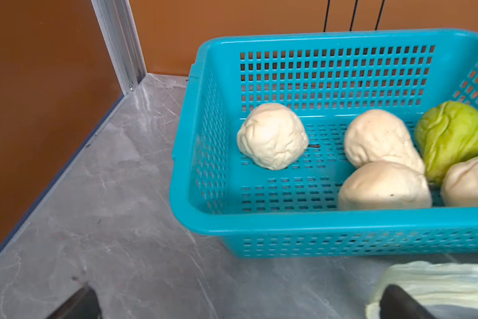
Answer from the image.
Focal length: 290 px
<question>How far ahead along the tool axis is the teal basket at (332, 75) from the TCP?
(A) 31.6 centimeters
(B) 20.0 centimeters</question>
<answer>A</answer>
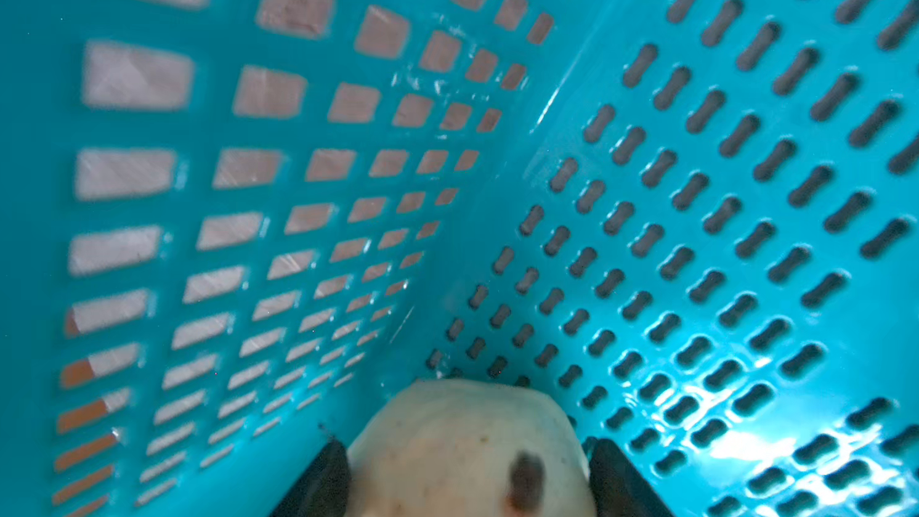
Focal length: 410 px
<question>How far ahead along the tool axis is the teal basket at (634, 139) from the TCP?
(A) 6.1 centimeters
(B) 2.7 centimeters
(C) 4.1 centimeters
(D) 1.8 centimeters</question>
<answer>C</answer>
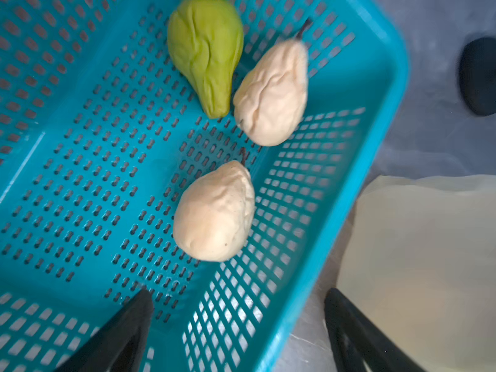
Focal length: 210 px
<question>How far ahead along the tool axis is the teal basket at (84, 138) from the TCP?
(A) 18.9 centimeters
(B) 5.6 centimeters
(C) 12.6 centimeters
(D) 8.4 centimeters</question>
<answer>C</answer>
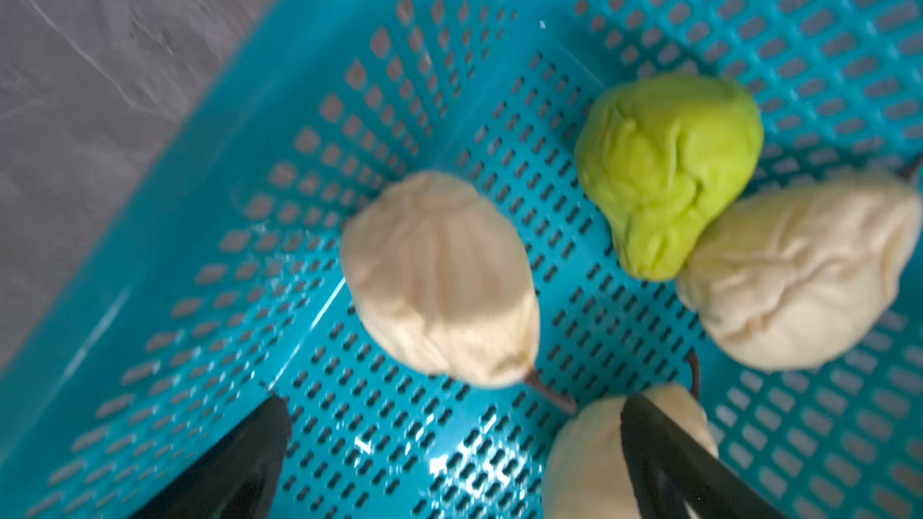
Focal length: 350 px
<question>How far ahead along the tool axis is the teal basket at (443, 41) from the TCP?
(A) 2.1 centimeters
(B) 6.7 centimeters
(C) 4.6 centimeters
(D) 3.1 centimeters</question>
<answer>B</answer>
